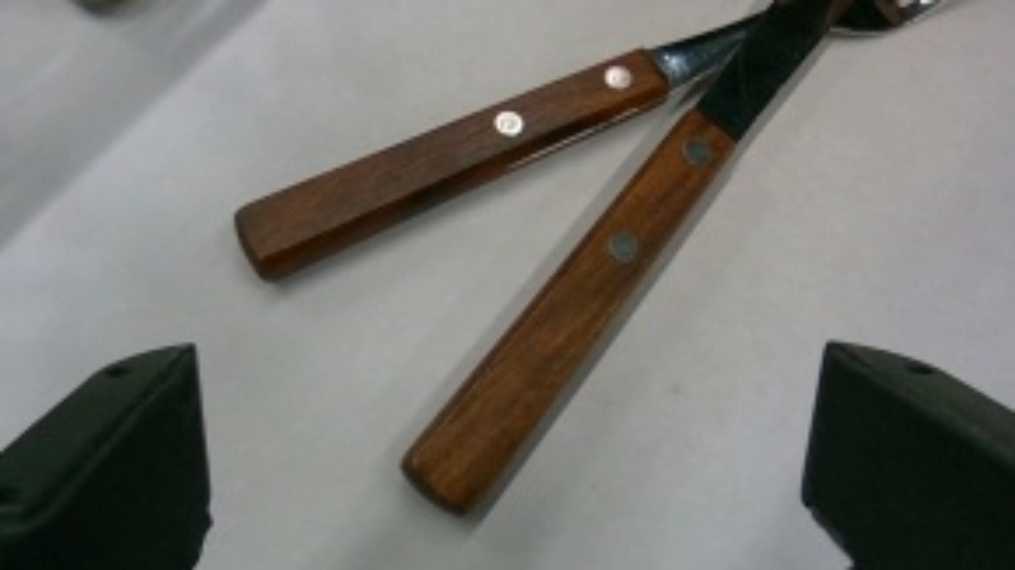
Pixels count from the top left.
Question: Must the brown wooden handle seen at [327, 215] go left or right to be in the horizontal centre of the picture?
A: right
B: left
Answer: A

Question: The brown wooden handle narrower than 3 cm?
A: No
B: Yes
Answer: B

